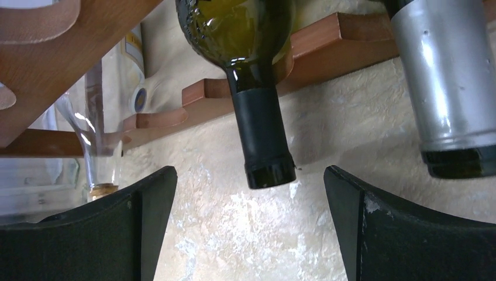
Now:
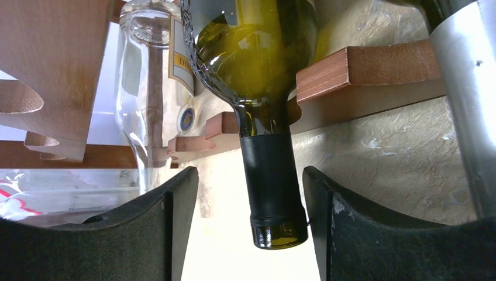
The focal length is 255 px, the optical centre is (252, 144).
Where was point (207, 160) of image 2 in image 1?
[164, 141]
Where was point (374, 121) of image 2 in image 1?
[340, 82]
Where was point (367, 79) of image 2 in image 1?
[351, 37]
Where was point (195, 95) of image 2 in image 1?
[146, 77]
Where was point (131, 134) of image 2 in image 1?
[76, 114]
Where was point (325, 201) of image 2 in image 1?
on the gripper
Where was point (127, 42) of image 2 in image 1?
hidden
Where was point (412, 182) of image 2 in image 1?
[373, 123]
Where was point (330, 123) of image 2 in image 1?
[302, 88]
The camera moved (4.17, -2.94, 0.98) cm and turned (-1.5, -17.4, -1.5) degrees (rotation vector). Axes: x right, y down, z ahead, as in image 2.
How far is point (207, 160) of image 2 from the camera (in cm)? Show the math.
Match in image 1: (164, 141)
Lens distortion: small
Without the rotation = (164, 141) rotated by (1.5, 17.4, 1.5) degrees = (245, 133)
Shift in x = 245 - 207 = 38 px
Pixels from centre = 245 - 252 = -7 px
Depth = (focal length * move right - pixels from centre * move ahead) / shift = (255 * 4.17 - (-7) * 0.98) / 38 = (1063.35 - (-6.86)) / 38 = 1070.21 / 38 = 28.2 cm
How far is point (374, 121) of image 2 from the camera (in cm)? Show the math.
Match in image 1: (340, 82)
Lens distortion: small
Without the rotation = (340, 82) rotated by (1.5, 17.4, 1.5) degrees = (444, 67)
Shift in x = 444 - 374 = 70 px
Pixels from centre = 444 - 252 = 192 px
Depth = (focal length * move right - pixels from centre * move ahead) / shift = (255 * 4.17 - 192 * 0.98) / 70 = (1063.35 - 188.16) / 70 = 875.19 / 70 = 12.5 cm
